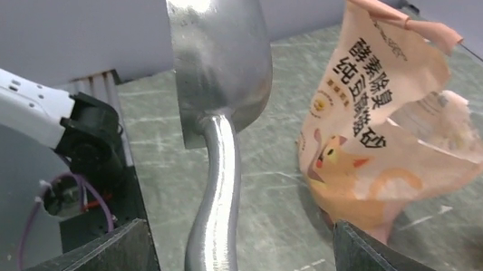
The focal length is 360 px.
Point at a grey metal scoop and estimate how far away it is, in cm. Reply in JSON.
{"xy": [220, 41], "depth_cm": 13.0}
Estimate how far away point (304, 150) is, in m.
0.515
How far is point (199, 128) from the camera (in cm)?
13.9
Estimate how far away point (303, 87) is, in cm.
69.9
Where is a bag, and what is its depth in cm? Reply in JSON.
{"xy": [389, 140], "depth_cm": 36.5}
